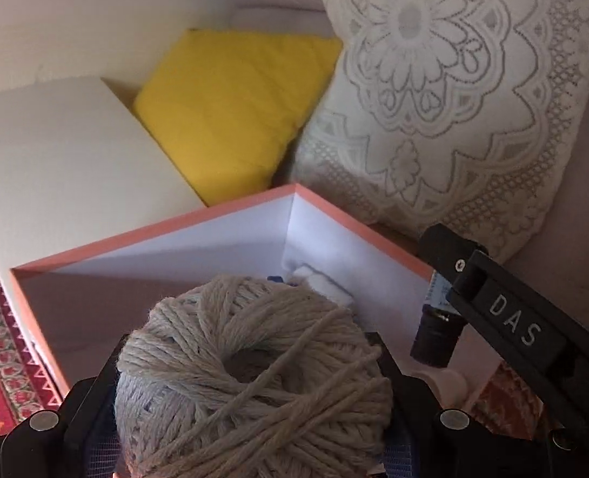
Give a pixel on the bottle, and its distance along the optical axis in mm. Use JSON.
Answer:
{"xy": [439, 338], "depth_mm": 163}

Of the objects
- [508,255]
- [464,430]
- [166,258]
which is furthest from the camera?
[508,255]

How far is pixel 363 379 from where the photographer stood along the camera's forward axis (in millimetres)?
85

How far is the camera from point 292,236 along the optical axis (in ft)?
1.621

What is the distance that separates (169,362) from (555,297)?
0.595 meters

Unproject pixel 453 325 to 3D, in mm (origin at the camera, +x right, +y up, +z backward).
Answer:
(76, -41, -159)

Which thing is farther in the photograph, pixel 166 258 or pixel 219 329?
pixel 166 258

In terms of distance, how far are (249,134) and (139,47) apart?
37.3cm

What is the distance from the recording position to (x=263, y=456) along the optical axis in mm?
68

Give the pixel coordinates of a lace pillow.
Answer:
(444, 73)

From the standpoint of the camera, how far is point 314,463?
0.071m

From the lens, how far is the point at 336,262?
0.450 m

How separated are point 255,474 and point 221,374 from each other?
26 mm

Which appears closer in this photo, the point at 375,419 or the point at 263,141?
the point at 375,419

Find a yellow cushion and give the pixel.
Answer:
[234,106]

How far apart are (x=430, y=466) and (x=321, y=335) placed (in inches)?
1.73

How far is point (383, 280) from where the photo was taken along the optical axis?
0.406m

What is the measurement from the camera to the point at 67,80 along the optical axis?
0.591 meters

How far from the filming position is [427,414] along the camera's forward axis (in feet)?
0.260

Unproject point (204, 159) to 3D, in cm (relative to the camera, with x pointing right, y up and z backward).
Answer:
(-14.9, 13.4, -58.2)

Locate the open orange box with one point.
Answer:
(158,230)

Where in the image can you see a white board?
(61, 160)
